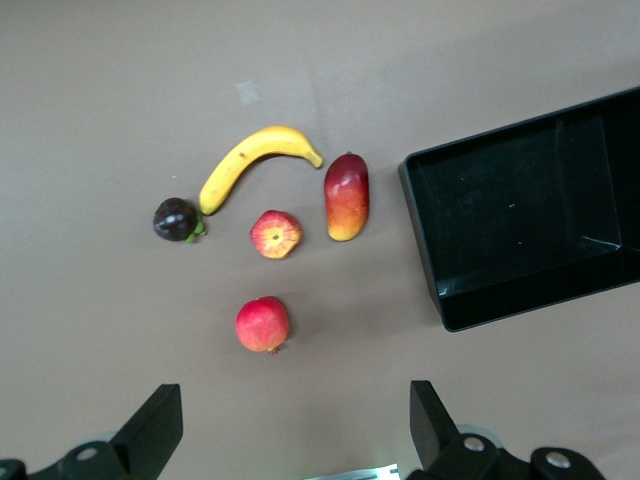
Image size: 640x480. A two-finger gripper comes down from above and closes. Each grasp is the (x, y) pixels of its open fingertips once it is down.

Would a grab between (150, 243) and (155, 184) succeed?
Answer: No

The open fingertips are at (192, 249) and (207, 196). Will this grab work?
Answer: No

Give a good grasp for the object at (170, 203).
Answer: [[170, 190], [192, 247]]

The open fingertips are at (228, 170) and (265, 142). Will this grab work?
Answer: No

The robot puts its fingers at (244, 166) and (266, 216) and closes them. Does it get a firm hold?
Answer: No

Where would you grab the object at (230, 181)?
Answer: [[241, 135], [257, 172]]

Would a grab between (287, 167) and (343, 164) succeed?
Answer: No

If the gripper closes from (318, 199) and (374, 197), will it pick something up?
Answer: Yes

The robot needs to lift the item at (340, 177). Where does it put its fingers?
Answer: [[317, 200], [375, 196]]

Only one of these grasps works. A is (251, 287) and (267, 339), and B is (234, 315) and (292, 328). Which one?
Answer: B

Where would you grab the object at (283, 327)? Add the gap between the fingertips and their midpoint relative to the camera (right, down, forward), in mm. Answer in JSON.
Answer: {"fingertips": [[235, 311], [291, 333]], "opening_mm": 90, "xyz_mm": [-89, 117, 580]}

